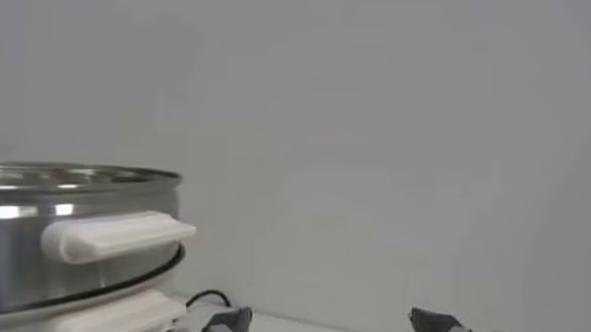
### Figure out the length of the handle seen at (92, 239).
1) 0.053 m 2) 0.096 m 3) 0.029 m
2) 0.096 m

